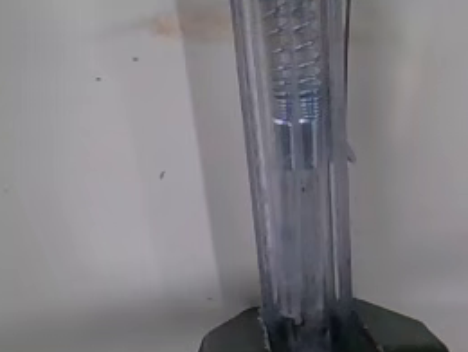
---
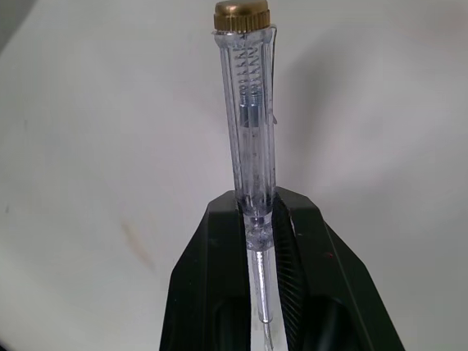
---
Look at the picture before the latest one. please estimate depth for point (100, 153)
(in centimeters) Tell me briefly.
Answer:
Roughly 9.3 centimetres from the viewpoint.
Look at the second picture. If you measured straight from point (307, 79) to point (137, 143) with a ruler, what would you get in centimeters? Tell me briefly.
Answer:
Around 6.6 centimetres, point to point.
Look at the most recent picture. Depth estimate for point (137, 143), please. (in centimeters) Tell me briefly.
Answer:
Looks like 12.2 centimetres.
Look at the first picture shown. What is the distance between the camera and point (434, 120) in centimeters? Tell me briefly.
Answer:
9.3 centimetres or so.
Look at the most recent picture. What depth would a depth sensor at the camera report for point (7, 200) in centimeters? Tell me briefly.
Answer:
Close to 13.7 centimetres.
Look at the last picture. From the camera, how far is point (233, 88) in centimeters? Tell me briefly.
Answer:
Roughly 7.7 centimetres.
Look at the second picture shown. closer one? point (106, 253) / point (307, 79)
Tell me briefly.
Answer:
That would be point (307, 79).
